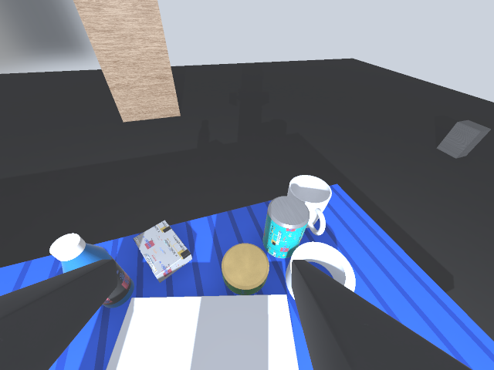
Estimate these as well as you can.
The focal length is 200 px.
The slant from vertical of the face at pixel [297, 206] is 90°.
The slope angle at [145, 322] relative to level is 0°.
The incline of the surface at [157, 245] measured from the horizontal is 0°.
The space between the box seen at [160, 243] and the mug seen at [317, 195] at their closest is 22.3 centimeters.
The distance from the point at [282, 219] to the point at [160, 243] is 23.9 centimeters.
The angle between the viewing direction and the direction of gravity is 47°.
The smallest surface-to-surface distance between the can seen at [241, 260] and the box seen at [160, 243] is 6.3 centimeters.
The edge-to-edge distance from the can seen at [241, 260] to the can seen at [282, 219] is 1.8 centimeters.
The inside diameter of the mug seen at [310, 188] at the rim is 8.2 centimeters.
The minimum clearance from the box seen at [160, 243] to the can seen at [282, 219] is 14.5 centimeters.
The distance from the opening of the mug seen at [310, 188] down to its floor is 8.3 centimeters.
